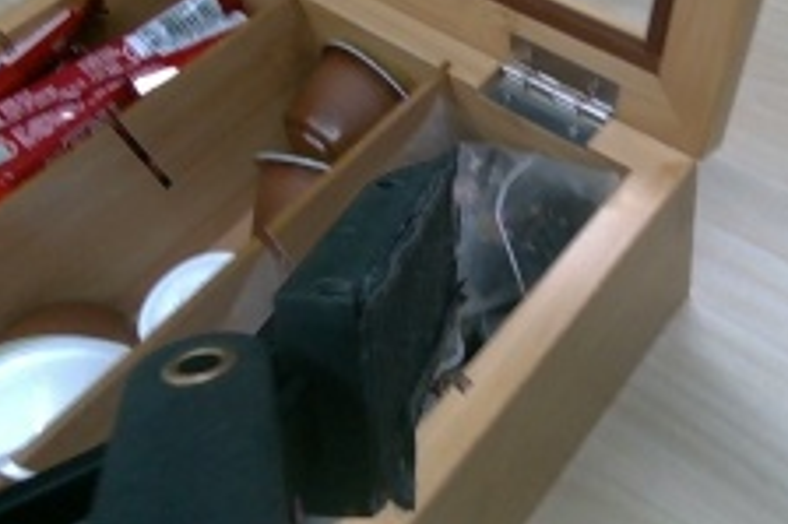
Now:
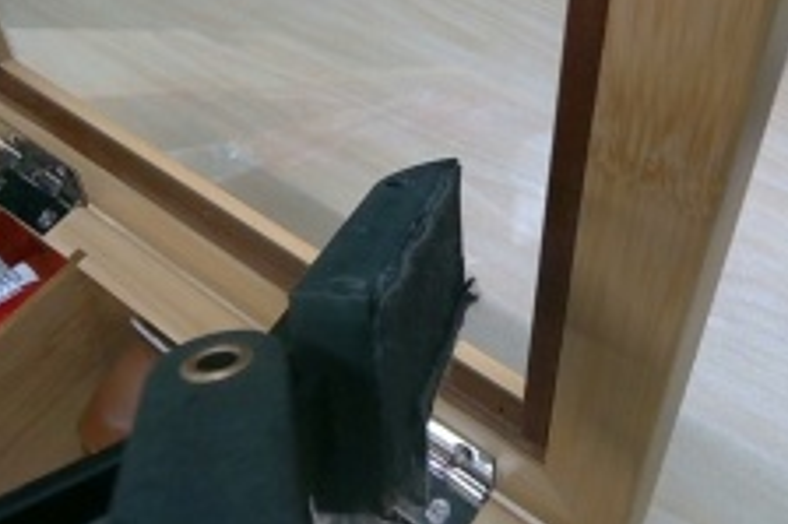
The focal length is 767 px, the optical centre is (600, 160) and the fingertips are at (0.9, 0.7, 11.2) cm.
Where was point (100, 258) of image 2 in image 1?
out of view
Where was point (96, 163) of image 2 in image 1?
out of view
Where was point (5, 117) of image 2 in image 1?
out of view
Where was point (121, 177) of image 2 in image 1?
out of view
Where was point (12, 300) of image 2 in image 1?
[230, 31]
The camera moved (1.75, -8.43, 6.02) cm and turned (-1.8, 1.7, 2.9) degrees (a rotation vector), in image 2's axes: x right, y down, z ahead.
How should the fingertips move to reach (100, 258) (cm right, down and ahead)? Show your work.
Match in image 1: out of view, so can't triangulate
Estimated depth ≈ 18.7 cm
Right of the camera = (x - centre x) · depth / focal length = (100 - 600) · 18.7 / 767 = -12.2 cm
Down from the camera = (y - centre y) · depth / focal length = (258 - 160) · 18.7 / 767 = 2.4 cm
Offset = (right, down, depth) - fingertips = (-12.2, 2.4, 18.7) - (0.9, 0.7, 11.2) = (-13.1, 1.7, 7.5) cm
Between the fingers? no
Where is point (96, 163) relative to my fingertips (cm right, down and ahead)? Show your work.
Match in image 1: out of view, so can't triangulate
Estimated depth ≈ 18.8 cm
Right of the camera = (x - centre x) · depth / focal length = (96 - 600) · 18.8 / 767 = -12.4 cm
Down from the camera = (y - centre y) · depth / focal length = (163 - 160) · 18.8 / 767 = 0.1 cm
Offset = (right, down, depth) - fingertips = (-12.4, 0.1, 18.8) - (0.9, 0.7, 11.2) = (-13.3, -0.6, 7.6) cm
Between the fingers? no
